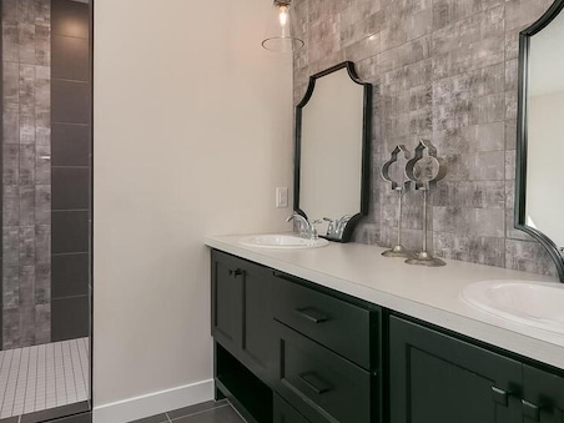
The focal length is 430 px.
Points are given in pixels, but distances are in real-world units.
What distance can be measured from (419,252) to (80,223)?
8.60 feet

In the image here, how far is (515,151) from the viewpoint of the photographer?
140 centimetres

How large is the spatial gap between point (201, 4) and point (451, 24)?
1342 mm

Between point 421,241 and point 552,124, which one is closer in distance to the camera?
point 552,124

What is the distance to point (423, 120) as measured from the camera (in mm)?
1749

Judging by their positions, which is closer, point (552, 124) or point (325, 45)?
point (552, 124)

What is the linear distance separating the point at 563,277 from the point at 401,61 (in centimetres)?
108

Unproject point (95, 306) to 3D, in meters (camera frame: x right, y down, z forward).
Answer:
(-0.90, 0.45, 2.08)

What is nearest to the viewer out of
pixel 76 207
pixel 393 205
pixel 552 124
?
pixel 552 124

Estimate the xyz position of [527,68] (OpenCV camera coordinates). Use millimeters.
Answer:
(785, -460, 1341)

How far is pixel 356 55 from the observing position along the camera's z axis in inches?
83.5

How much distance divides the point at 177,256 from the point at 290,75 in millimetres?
1265

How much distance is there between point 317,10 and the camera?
94.6 inches

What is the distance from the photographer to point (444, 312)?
3.15 ft

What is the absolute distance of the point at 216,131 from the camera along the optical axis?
234 centimetres

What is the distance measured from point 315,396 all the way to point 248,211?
124 cm

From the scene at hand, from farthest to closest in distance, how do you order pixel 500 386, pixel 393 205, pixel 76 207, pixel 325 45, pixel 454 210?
1. pixel 76 207
2. pixel 325 45
3. pixel 393 205
4. pixel 454 210
5. pixel 500 386

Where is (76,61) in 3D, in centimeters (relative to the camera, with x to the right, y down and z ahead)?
(-154, -113, 316)

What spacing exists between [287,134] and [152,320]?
4.21 feet

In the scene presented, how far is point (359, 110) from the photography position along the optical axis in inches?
81.3

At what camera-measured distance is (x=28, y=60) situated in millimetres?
2994

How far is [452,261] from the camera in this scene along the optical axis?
163 centimetres

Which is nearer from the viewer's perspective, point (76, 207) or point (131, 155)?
point (131, 155)
